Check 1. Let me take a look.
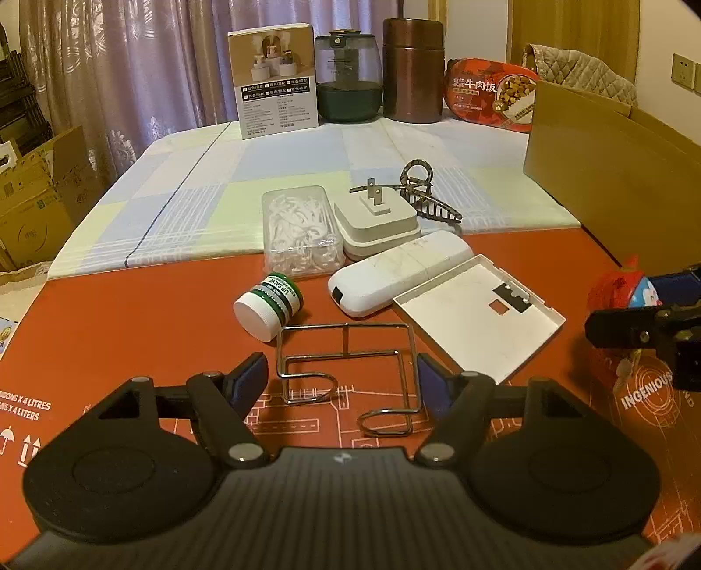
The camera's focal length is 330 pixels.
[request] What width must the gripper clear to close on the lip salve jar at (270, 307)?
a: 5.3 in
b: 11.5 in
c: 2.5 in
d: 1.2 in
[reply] d
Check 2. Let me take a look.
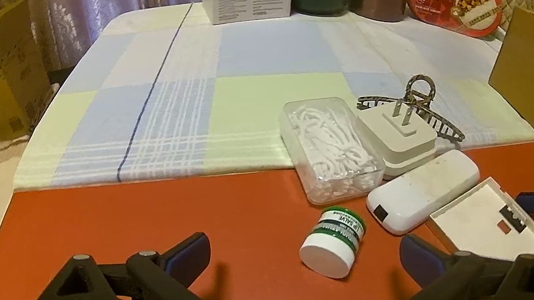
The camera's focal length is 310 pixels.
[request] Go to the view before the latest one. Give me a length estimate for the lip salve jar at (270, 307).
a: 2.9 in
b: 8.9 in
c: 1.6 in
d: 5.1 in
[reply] c
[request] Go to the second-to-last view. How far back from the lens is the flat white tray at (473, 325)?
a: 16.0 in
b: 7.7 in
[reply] b
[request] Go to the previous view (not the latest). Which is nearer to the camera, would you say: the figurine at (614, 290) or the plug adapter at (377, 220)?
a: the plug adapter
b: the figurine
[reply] b
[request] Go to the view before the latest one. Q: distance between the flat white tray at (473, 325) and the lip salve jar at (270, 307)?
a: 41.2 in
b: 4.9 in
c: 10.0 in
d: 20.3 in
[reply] b
